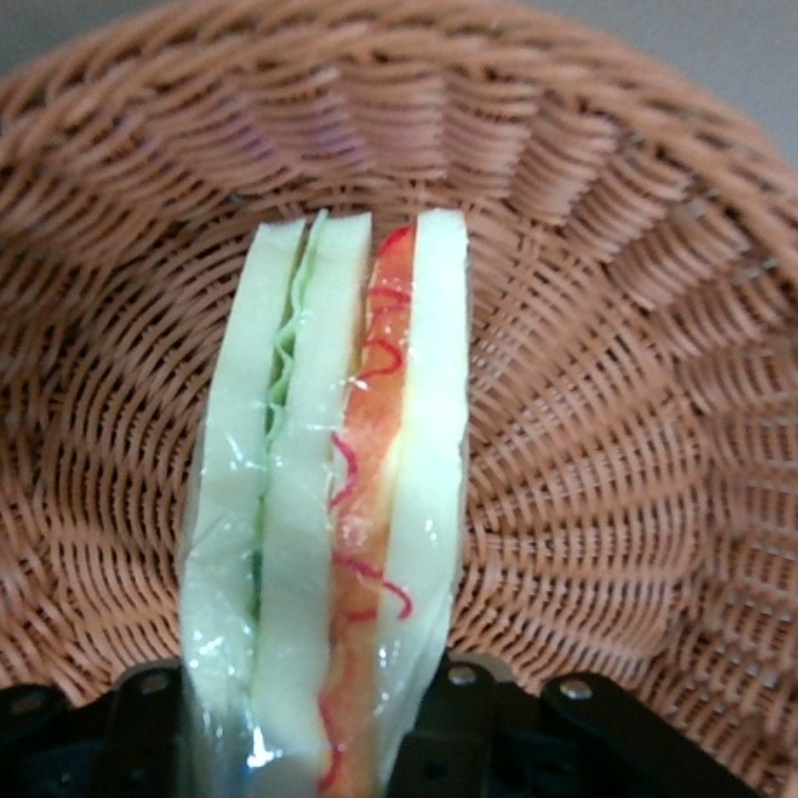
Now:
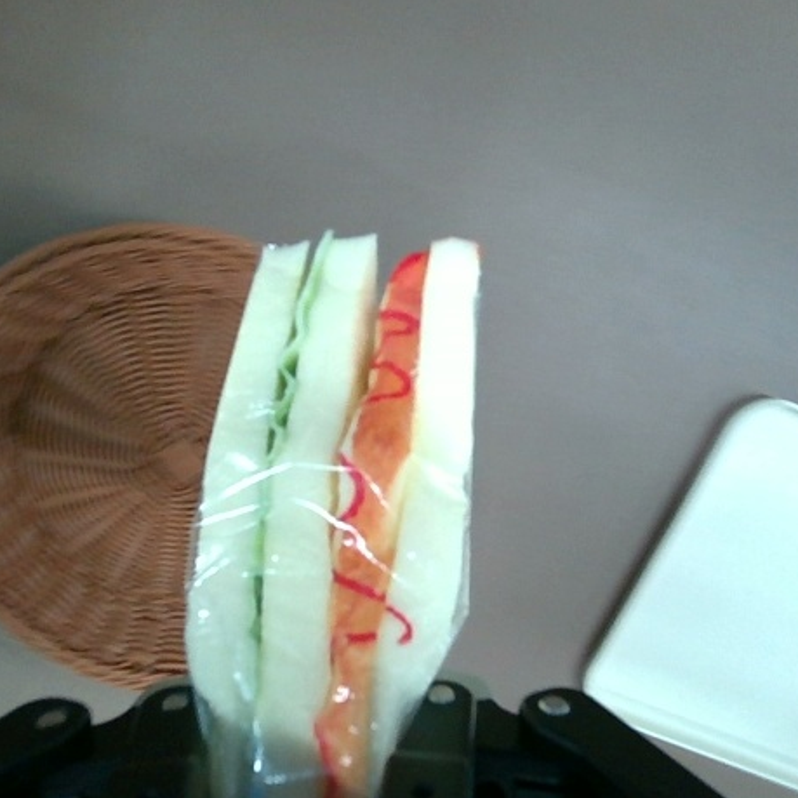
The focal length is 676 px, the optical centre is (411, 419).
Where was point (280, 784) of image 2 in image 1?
moved
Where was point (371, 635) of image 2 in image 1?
moved
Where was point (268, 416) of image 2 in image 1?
moved
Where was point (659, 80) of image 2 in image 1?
out of view
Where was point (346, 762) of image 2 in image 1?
moved
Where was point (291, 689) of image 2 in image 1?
moved
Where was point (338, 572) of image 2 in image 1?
moved
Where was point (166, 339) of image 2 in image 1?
hidden
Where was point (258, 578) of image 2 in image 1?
moved
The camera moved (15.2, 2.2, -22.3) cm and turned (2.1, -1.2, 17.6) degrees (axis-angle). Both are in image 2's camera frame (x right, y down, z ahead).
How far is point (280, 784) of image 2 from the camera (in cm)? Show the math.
Same point in image 1: it moved, so can't triangulate
Estimated depth ~ 9.8 cm
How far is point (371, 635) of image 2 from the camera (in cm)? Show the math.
Same point in image 1: it moved, so can't triangulate
Estimated depth ~ 10.2 cm
